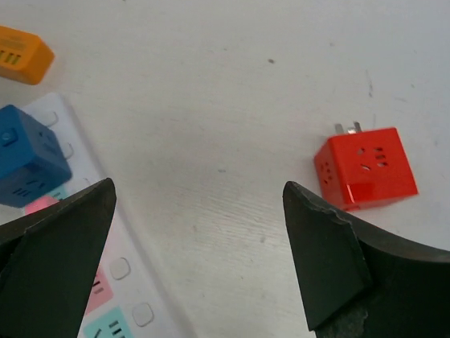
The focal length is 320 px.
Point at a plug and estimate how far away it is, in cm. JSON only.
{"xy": [8, 156], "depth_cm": 24.3}
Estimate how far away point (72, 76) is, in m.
0.37
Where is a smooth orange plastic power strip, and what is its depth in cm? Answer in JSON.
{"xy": [8, 52], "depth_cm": 35.0}
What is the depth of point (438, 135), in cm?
31.8
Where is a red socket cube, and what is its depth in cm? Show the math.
Position in the image: (364, 171)
Endpoints: (318, 176), (405, 154)
Apparent span = sqrt((405 - 318)**2 + (176 - 154)**2) = 90 px
True span ~ 7.5 cm
Distance from the camera = focal length * true span / apparent span = 320 * 7.5 / 90 = 26.7 cm
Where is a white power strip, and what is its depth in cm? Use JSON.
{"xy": [129, 309], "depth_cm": 25.7}
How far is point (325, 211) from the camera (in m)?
0.10
